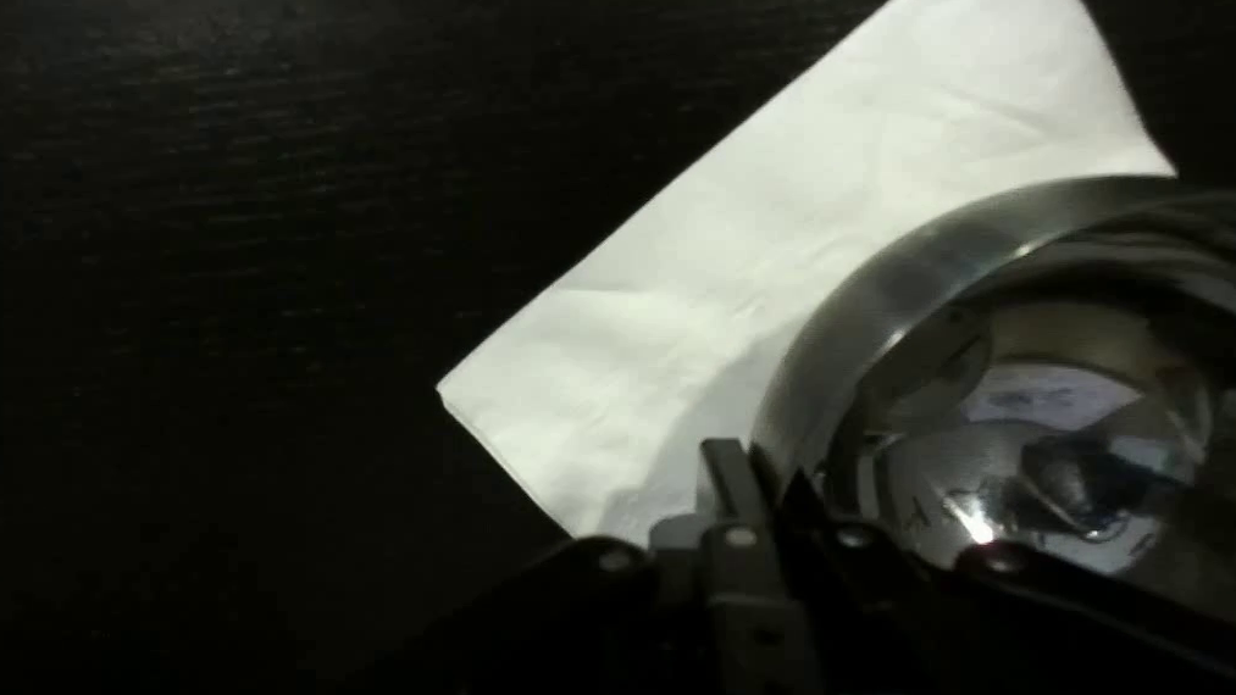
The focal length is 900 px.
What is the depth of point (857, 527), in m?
0.130
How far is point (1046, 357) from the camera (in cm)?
17.2
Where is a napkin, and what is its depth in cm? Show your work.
Pixel: (963, 103)
Edge pixels: (496, 459), (1099, 37)
Span in pixels = √((1099 − 496)² + (459 − 37)²) = 736 px
Physical span ≈ 17.2 cm
Distance = focal length × physical span ÷ span in pixels = 900 × 17.2 ÷ 736 = 21.0 cm
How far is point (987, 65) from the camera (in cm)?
20.2
